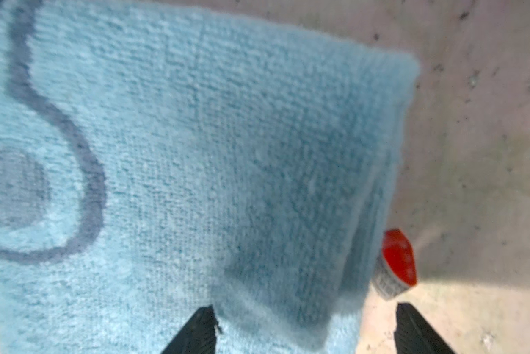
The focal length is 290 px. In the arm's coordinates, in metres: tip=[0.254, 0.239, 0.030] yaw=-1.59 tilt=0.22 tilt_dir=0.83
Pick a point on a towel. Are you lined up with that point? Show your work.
Towel: at (173, 154)
Going straight down, the gripper lands at: (307, 276)
Offset right in the picture ≈ -0.037 m
Offset up in the picture ≈ 0.051 m
Picture right, in the arm's axes = (cos(yaw), sin(yaw)) = (cos(-1.59), sin(-1.59)) = (-0.019, -1.000)
Picture up, in the arm's axes = (-sin(yaw), cos(yaw)) = (1.000, -0.019)
Move = offset right × picture right + offset up × picture up = -0.037 × (-0.019, -1.000) + 0.051 × (1.000, -0.019) = (0.052, 0.036) m
Target = tip + move = (0.254, 0.239) + (0.052, 0.036) = (0.306, 0.275) m
Length of the move = √(0.052² + 0.036²) = 0.063 m
Lined up (within 0.02 m)? 0.063 ≥ 0.02, so no
